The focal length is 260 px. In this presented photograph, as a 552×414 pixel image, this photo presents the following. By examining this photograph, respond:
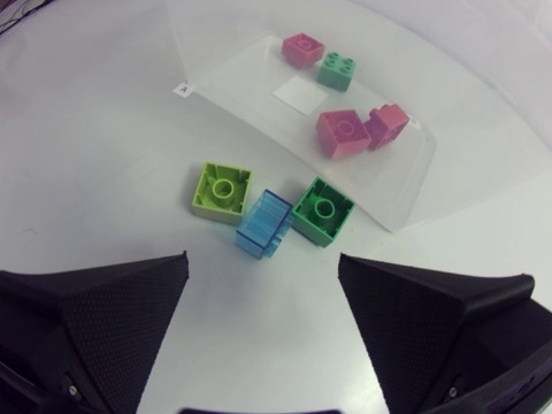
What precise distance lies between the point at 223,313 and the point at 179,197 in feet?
0.277

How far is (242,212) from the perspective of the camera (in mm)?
153

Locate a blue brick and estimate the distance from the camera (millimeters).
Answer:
(262,224), 146 millimeters

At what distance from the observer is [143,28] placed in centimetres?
25.4

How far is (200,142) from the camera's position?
0.639 ft

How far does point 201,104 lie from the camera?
0.210 m

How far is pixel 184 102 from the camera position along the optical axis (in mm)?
209

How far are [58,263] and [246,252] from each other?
0.474 ft

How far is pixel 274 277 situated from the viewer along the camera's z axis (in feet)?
0.536

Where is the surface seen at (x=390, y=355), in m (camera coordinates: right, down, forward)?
(0.036, 0.046, 0.066)

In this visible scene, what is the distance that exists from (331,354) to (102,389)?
141 mm

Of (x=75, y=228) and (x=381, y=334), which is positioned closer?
(x=381, y=334)

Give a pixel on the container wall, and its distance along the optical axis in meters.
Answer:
(253, 121), 0.207 meters

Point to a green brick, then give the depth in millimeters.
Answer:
(324, 212), 169 millimeters

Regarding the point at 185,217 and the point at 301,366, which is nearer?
the point at 301,366

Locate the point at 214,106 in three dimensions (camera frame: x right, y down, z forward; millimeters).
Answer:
(-53, -87, 210)

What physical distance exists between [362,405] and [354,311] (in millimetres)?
108

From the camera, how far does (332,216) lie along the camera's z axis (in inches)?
6.68

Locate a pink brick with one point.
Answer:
[343,131]

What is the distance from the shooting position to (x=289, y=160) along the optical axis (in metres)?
0.198

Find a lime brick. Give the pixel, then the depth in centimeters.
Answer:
(220,191), 16.9 centimeters

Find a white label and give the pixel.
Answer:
(296, 94)

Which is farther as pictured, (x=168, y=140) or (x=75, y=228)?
(x=168, y=140)
